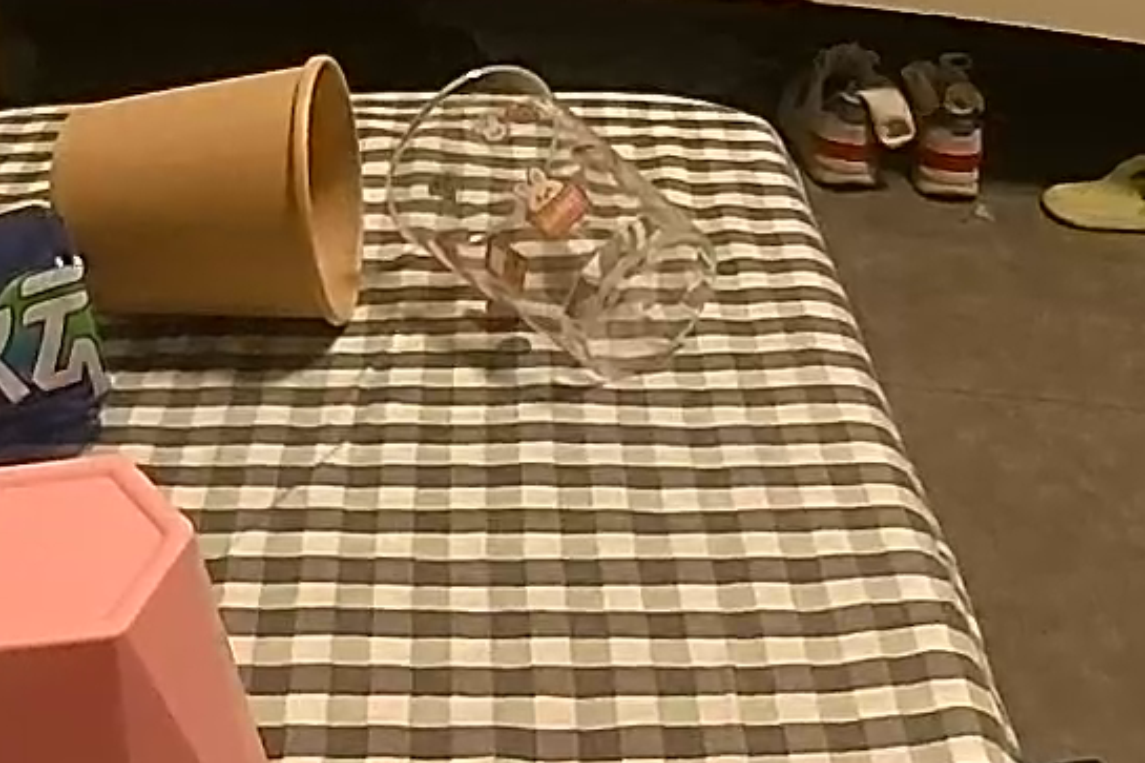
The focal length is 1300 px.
If this photo were flipped upside down, would the brown paper cup at <217, 202> appear below the pink hexagonal cup at <66, 591>? yes
Which edge of the photo, left or right, is the brown paper cup at <217, 202> nearer to? left
Which way does the brown paper cup at <217, 202> travel if it's shoved outward, away from the photo's middle, left or right? left
